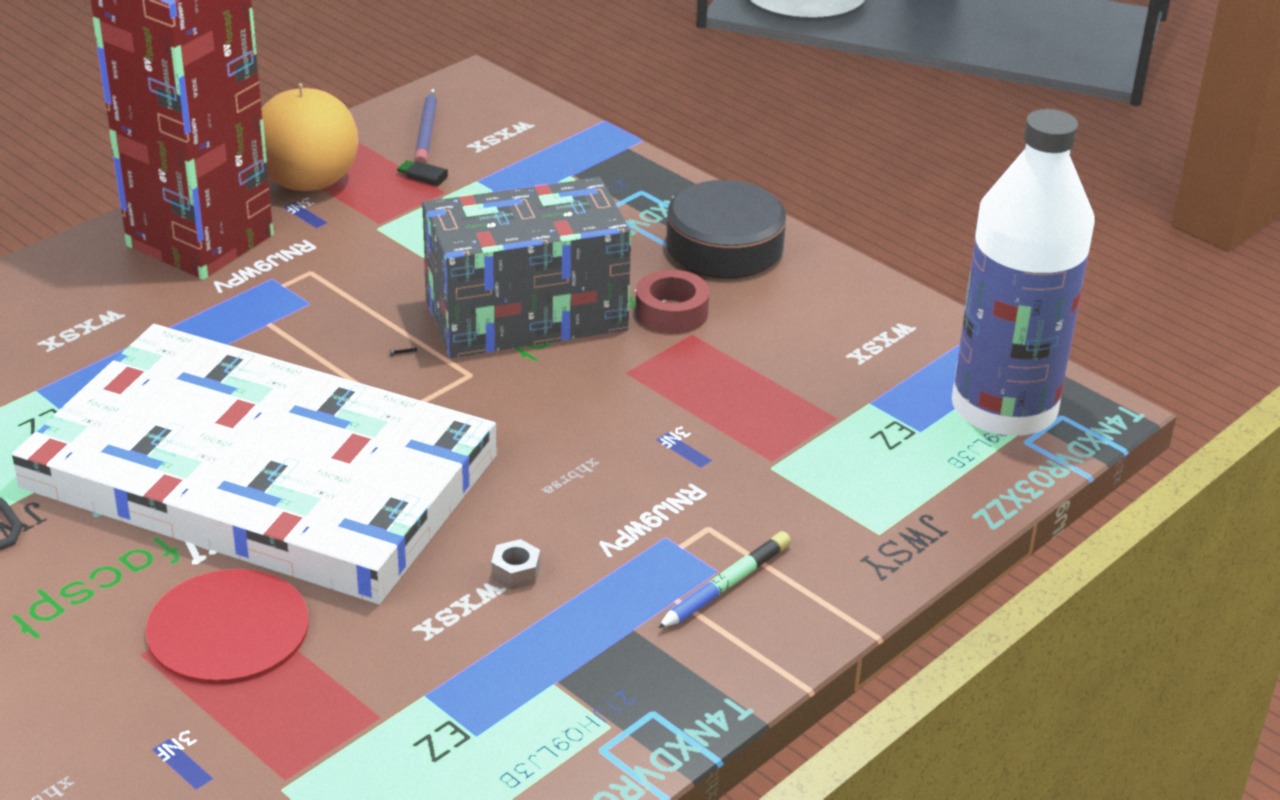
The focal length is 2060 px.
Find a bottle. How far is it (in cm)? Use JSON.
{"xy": [1025, 285], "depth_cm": 125.1}
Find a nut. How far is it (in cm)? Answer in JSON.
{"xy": [515, 556], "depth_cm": 120.6}
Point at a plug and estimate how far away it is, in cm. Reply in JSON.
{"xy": [423, 172], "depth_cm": 154.5}
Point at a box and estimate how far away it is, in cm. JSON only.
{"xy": [260, 460], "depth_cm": 123.6}
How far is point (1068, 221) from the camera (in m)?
1.233
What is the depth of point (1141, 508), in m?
1.100
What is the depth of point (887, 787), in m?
0.979
